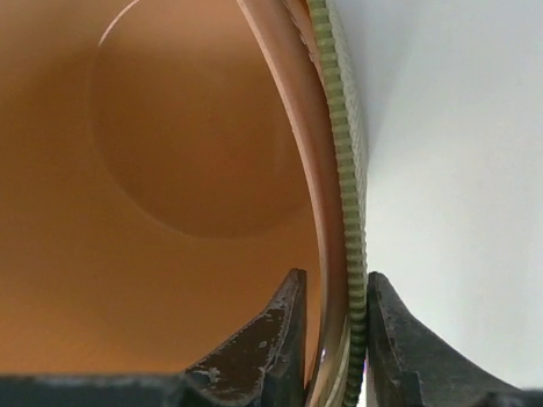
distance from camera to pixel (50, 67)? 12.1 inches
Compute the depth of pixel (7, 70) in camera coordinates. 11.4 inches
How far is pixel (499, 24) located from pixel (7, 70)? 12.9 inches
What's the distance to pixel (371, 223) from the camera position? 16.3 inches
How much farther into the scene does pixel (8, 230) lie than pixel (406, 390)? 8.5 inches
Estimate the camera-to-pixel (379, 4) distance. 15.3 inches
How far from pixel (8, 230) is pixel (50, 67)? 3.8 inches
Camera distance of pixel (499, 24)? 14.4 inches
